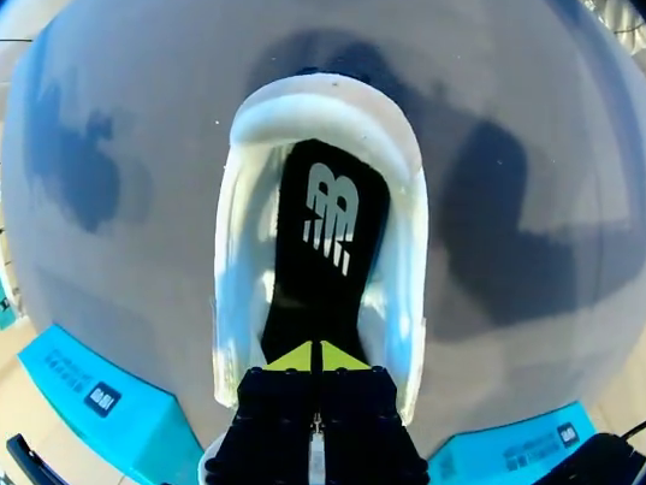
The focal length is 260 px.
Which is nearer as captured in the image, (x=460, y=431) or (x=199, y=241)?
(x=199, y=241)

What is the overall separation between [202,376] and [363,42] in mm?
357

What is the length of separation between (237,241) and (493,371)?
0.947 ft

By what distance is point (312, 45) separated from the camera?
0.452 feet

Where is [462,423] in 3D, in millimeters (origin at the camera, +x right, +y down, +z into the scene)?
(192, 245, 242)

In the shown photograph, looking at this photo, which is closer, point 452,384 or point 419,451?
point 452,384

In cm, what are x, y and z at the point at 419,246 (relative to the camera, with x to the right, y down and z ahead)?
(3.6, 0.1, 8.9)

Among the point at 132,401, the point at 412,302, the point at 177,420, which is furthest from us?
the point at 177,420

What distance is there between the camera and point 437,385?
0.219 metres

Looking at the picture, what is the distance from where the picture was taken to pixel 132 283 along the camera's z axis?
21.3 cm

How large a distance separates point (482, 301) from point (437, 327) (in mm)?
47

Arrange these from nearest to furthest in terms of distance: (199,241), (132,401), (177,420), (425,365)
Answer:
(199,241)
(425,365)
(132,401)
(177,420)

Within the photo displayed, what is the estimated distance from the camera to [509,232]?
0.165 metres

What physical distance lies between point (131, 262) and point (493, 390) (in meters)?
0.436

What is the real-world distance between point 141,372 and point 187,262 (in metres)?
0.240

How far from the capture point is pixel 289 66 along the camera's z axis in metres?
0.144

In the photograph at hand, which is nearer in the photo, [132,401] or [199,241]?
[199,241]

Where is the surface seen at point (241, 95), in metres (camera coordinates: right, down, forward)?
(-0.058, -0.105, 0.153)

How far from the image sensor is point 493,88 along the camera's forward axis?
0.434 feet

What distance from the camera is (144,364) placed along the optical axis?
25.8cm

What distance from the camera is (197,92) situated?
0.153 meters

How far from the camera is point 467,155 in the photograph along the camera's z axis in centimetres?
15.2

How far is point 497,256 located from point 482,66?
0.151 m
